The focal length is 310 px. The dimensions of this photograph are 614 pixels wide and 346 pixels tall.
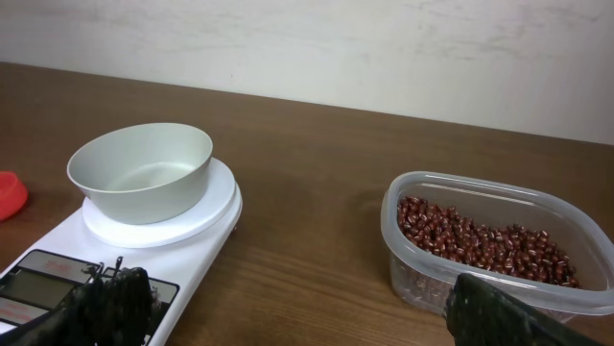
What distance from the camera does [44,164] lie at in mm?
411

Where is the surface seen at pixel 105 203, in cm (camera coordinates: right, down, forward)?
(-15.8, 2.5, 24.5)

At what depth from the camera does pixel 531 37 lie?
1.566 feet

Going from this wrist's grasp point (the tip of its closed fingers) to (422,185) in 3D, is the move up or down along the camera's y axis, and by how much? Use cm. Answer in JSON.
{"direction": "up", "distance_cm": 2.3}

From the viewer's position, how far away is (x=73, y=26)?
681 mm

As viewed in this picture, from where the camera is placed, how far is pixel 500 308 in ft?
0.240

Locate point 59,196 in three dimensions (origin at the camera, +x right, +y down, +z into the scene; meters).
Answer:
(-0.284, 0.028, 0.358)

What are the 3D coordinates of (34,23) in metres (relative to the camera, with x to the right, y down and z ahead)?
(-0.615, -0.337, 0.703)

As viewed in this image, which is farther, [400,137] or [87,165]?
[400,137]

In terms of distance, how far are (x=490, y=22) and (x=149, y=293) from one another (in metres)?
0.579

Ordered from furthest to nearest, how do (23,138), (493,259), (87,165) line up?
(23,138) → (87,165) → (493,259)

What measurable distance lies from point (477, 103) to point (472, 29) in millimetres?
125

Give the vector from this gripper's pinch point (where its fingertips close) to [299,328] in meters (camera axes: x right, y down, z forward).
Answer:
(-0.003, 0.087, 0.147)

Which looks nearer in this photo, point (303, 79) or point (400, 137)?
point (400, 137)

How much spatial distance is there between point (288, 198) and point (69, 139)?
14.22 inches

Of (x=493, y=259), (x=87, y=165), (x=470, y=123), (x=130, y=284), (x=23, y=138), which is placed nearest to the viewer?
(x=130, y=284)

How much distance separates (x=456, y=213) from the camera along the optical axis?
283 mm

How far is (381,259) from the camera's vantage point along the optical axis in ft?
0.990

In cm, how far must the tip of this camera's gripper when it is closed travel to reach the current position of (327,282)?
19.5

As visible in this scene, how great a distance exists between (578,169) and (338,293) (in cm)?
43.6

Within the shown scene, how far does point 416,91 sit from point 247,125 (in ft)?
1.021

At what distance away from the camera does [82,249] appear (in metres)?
0.268

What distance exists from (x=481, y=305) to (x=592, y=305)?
0.173 meters

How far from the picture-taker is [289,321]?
24.6cm

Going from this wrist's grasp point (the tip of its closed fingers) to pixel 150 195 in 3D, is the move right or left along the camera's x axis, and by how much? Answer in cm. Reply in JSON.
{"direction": "left", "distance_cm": 12.2}

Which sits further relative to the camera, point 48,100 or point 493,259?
point 48,100

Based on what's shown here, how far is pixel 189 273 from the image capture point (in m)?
0.252
